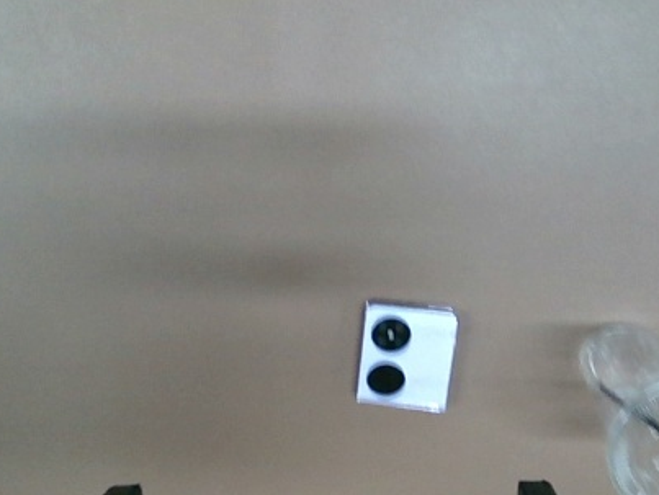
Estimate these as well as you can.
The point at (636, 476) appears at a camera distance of 37.3cm.
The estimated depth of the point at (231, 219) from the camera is 51.2cm.
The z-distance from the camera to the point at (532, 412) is 51.9cm.
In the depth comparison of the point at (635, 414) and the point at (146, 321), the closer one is the point at (635, 414).
